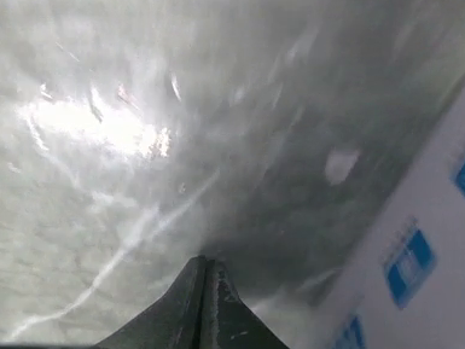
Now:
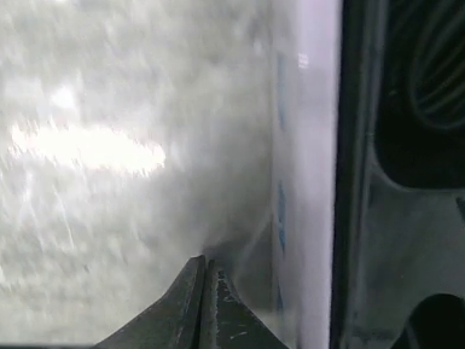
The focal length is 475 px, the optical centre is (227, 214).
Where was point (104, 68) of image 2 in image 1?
out of view
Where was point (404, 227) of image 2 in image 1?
out of view
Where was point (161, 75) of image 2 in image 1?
out of view
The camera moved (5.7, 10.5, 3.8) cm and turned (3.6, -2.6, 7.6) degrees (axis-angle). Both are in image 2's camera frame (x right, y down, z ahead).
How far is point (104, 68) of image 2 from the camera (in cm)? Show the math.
Same point in image 1: out of view, so can't triangulate
Estimated depth ≈ 13.0 cm
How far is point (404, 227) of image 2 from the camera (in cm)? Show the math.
Same point in image 1: out of view, so can't triangulate
Estimated depth ≈ 14.7 cm
